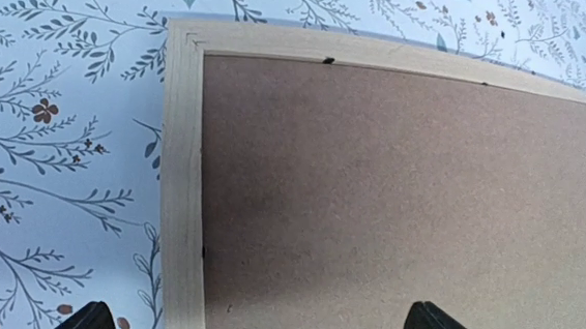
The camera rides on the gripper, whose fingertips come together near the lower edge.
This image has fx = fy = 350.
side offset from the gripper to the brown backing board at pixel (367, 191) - Right 5.6 cm.
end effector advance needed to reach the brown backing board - 9.0 cm.
